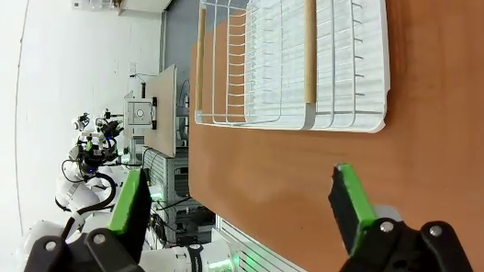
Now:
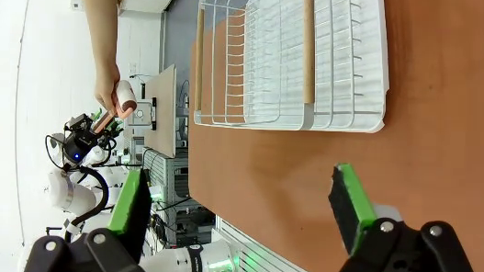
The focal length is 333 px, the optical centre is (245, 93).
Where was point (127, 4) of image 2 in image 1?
[127, 3]
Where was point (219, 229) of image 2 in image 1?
[219, 228]
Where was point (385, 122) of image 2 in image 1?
[386, 122]
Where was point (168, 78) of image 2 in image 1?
[168, 78]
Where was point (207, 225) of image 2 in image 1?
[207, 225]
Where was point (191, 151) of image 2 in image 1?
[191, 150]
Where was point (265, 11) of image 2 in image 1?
[266, 11]
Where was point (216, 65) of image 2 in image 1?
[217, 65]
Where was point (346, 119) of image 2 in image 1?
[347, 119]
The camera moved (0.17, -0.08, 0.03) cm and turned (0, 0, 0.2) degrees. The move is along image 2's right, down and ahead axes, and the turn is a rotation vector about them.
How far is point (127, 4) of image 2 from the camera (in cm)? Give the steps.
Match in image 1: (127, 3)
Lens distortion: too large to triangulate
Depth by eye ≈ 349.9 cm
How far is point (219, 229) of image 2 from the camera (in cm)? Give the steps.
Match in image 1: (219, 228)
Lens distortion: too large to triangulate
Depth by eye ≈ 106.2 cm
